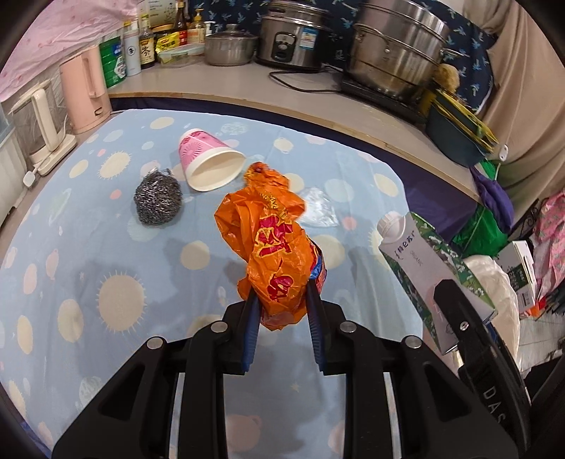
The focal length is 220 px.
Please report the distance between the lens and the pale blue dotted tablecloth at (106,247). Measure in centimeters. about 19.6 cm
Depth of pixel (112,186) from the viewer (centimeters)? about 24.5 cm
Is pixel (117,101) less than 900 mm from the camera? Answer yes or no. yes
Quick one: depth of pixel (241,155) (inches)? about 10.4 in
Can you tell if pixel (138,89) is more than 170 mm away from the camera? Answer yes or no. yes
